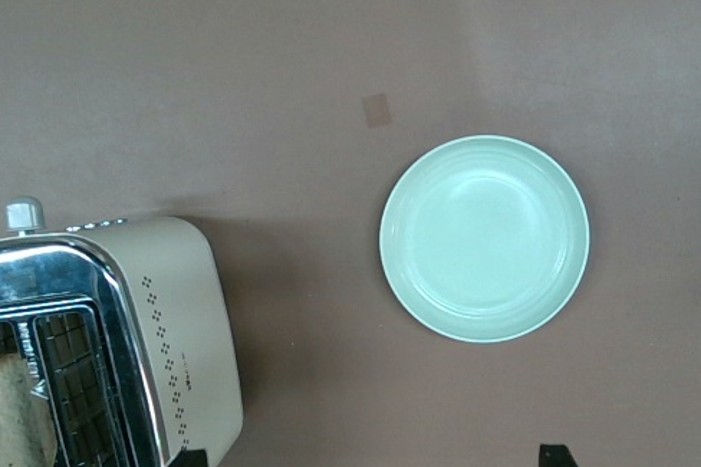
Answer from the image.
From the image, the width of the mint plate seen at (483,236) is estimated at 20.1 cm.
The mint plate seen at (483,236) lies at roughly 54.6 cm from the camera.
